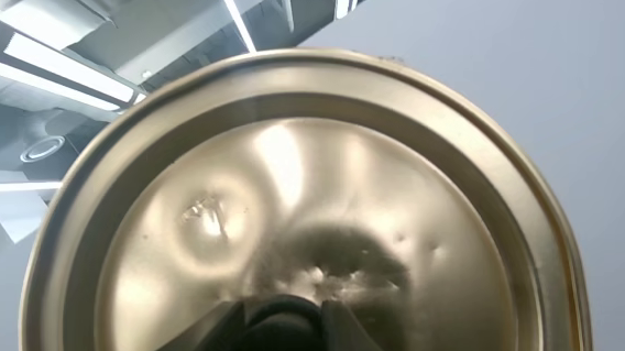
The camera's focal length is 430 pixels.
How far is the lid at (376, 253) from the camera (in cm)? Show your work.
Real size: about 17.4 cm
Edges: (50, 209), (583, 282)
Apparent size = sqrt((583 - 50)^2 + (282 - 209)^2) = 538 px
Depth = focal length * real size / apparent size = 430 * 17.4 / 538 = 13.9 cm
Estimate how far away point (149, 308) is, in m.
0.147
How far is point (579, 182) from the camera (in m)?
0.398
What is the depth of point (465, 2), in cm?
43.1
